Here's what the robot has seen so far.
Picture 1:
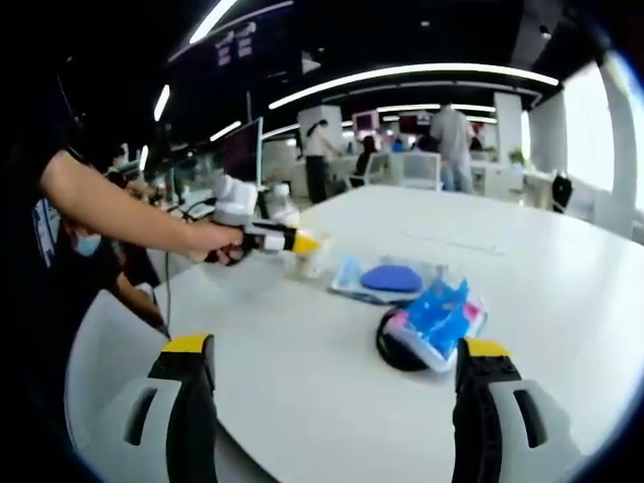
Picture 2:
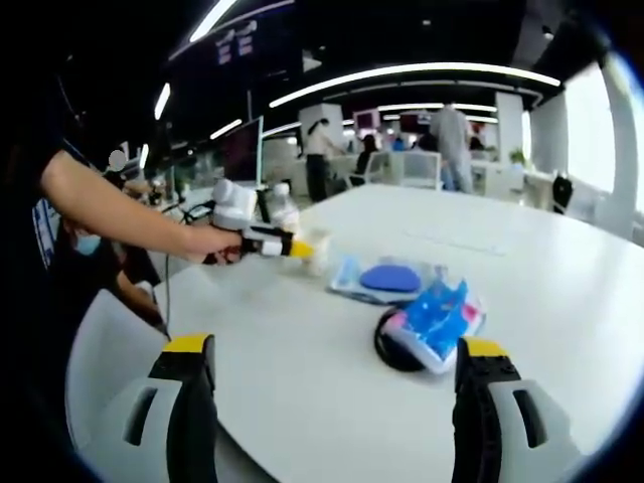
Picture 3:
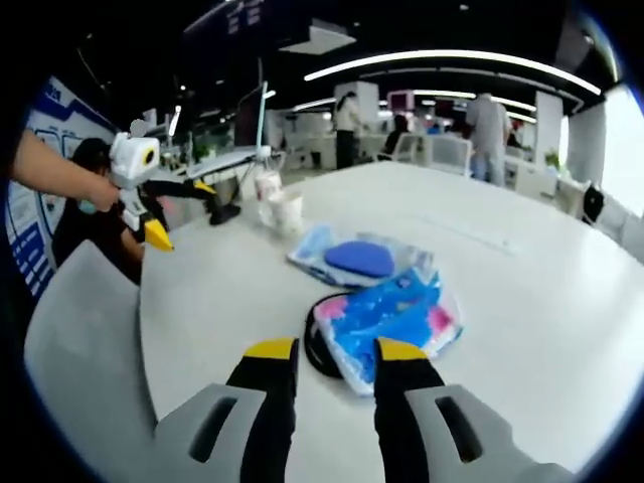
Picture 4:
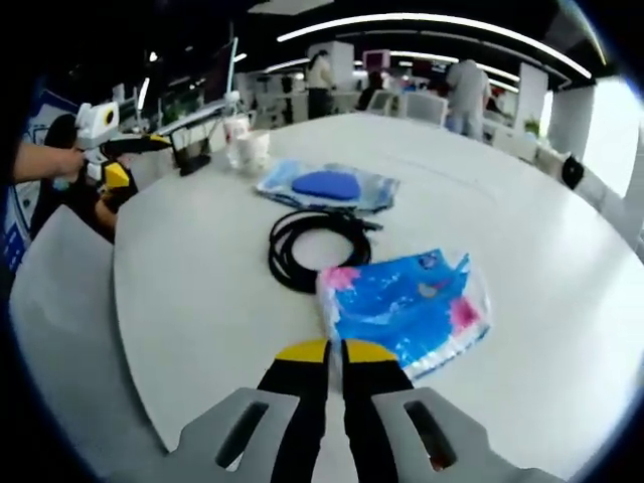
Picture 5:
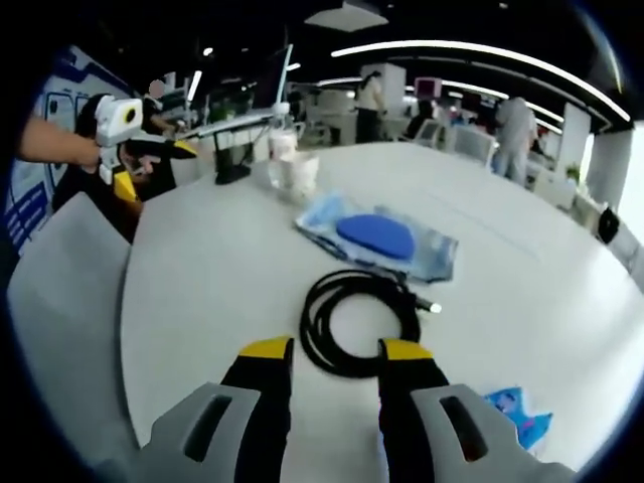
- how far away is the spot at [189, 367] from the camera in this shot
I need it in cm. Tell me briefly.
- The camera is 13.2 cm from the spot at [189, 367].
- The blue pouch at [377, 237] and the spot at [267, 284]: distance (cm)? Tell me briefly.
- 14.7 cm
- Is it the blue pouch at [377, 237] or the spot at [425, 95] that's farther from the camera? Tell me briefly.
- That would be the spot at [425, 95].
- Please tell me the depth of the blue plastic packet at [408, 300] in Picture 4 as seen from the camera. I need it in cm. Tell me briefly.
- That's 15.9 cm.
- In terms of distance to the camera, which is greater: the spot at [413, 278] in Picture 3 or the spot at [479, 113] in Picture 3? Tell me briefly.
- Looks like the spot at [479, 113] in Picture 3.
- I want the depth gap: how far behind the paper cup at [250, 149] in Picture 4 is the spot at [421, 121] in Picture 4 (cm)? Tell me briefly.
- It's 145.9 cm farther away.
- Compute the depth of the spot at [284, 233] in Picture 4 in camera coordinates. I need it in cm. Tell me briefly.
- Estimated at 24.0 cm.
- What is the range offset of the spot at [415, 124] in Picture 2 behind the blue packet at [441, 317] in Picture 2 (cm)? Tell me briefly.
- Approximately 258.1 cm.
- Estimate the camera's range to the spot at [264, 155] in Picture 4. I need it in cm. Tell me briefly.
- That's 36.1 cm.
